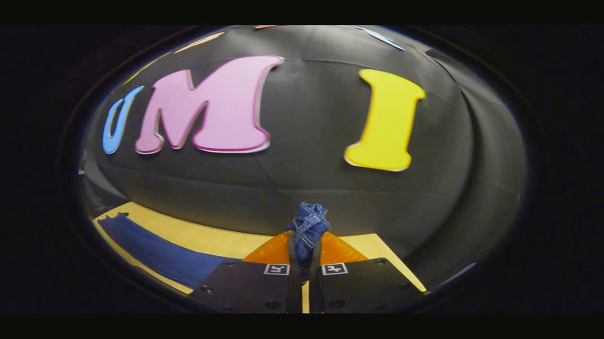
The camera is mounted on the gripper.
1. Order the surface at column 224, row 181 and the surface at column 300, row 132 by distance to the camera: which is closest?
surface at column 300, row 132
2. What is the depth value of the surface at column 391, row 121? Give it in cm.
23.6
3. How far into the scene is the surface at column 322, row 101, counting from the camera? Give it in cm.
21.6
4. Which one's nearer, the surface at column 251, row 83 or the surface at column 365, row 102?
surface at column 251, row 83
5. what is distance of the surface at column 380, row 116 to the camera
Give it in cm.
23.0
